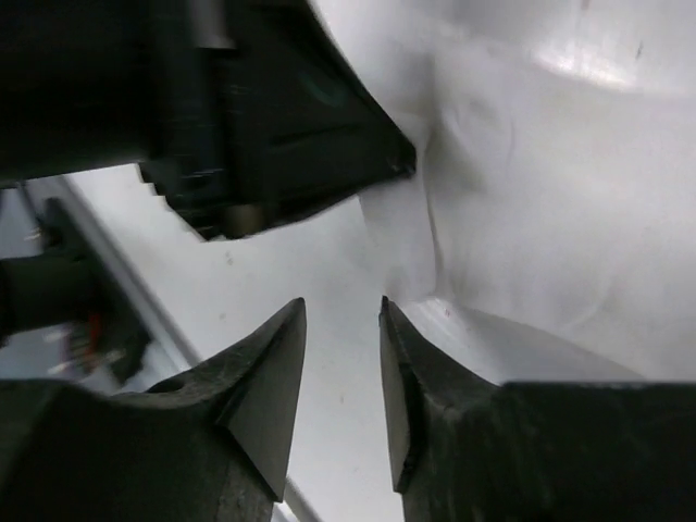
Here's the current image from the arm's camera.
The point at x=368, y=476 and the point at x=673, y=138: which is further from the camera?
The point at x=368, y=476, I'd say.

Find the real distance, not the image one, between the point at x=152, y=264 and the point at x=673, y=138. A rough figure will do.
Straight line: 334 millimetres.

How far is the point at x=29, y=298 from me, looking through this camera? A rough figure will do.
Estimated at 333 millimetres.

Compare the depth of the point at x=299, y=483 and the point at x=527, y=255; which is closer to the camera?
Pretty sure it's the point at x=527, y=255.

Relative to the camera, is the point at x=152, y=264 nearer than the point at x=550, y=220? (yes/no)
No

